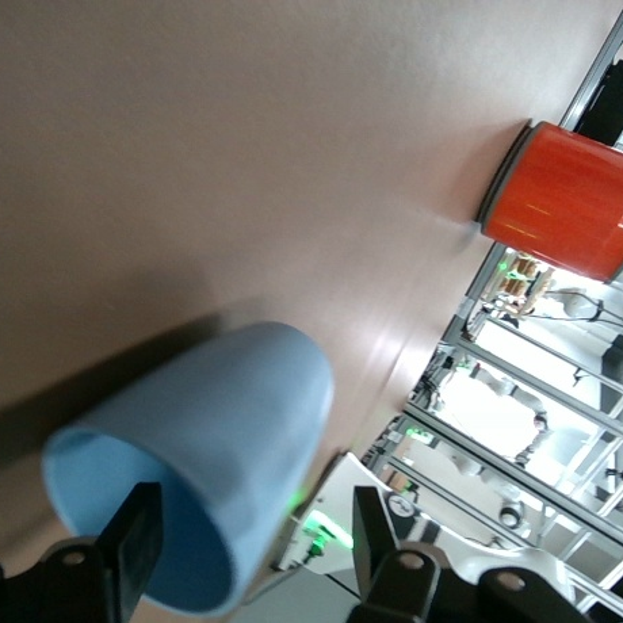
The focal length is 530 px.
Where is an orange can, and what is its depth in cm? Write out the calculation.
Pixel: (570, 199)
Opposite edges: (548, 262), (600, 144)
Apparent size = √((600 - 548)² + (262 - 144)²) = 129 px
Physical size ≈ 17.1 cm
Depth = focal length · physical size / apparent size = 530 · 17.1 / 129 = 70.3 cm
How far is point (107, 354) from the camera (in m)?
0.18
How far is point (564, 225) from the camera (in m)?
0.72
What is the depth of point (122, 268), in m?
0.16
